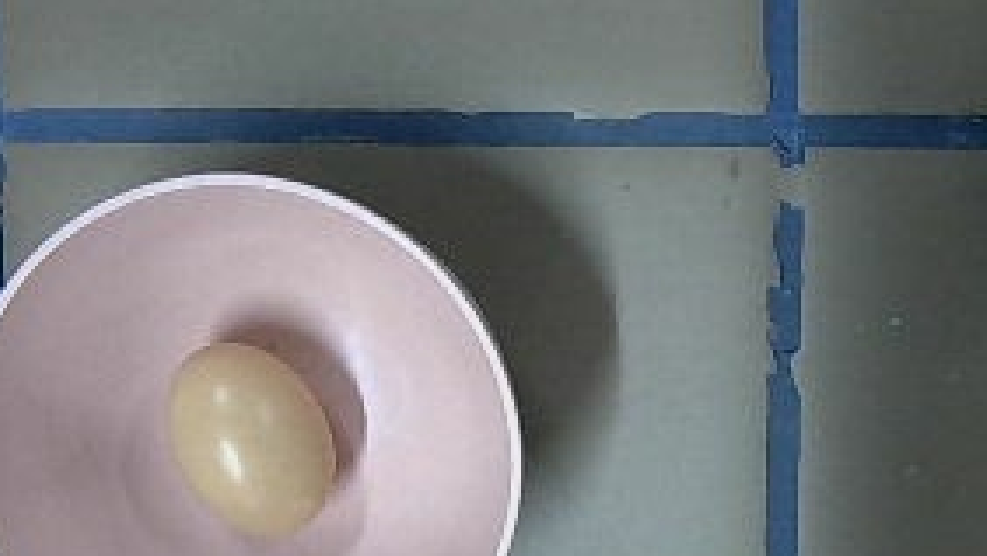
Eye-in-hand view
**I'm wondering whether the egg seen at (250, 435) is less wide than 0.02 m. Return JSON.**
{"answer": false}

